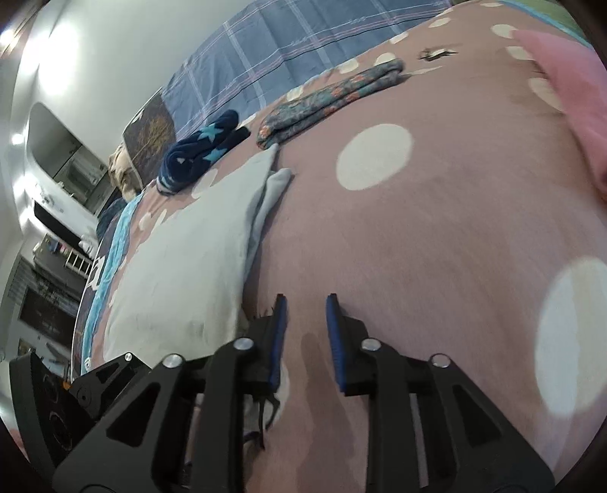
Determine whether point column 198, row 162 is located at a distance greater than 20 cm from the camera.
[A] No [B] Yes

B

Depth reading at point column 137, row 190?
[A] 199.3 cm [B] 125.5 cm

B

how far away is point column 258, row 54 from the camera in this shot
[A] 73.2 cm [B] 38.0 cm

A

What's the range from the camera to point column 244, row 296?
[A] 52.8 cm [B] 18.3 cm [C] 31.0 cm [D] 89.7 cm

B

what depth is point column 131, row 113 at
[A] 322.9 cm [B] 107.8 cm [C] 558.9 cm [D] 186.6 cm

B

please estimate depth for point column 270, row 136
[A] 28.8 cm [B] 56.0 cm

A

